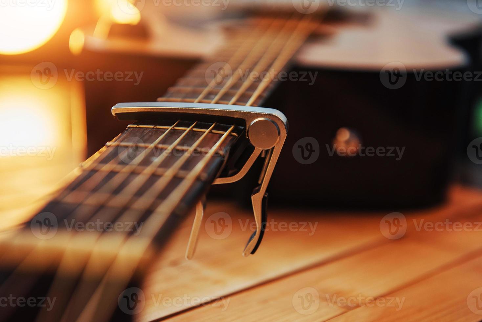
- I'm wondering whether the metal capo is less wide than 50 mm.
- no
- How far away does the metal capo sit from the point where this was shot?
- about 254 mm
